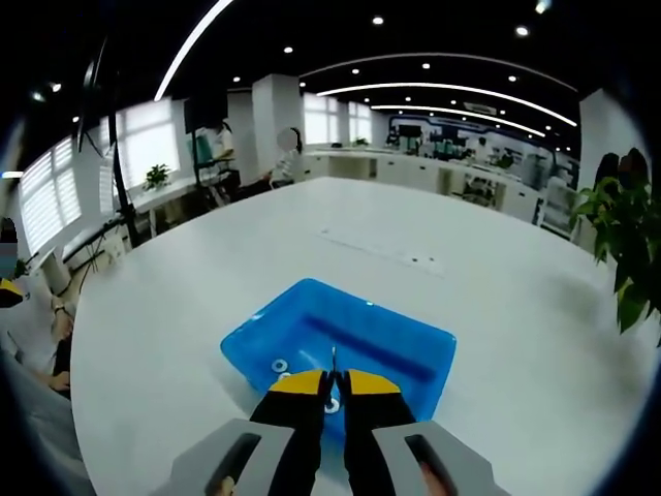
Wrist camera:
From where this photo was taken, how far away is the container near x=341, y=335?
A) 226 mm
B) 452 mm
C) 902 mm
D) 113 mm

A)

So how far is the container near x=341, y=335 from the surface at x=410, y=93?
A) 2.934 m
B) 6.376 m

B)

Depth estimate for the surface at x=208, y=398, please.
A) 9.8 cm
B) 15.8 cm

B)

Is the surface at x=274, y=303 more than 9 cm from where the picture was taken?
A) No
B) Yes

B)

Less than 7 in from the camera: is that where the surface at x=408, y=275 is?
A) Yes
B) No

B)

